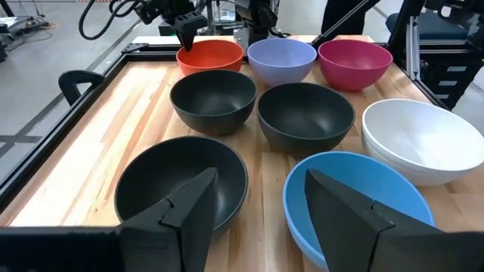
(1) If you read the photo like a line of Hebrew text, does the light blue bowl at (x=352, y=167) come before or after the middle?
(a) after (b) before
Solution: (b)
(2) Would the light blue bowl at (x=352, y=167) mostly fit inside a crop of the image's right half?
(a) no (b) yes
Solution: (b)
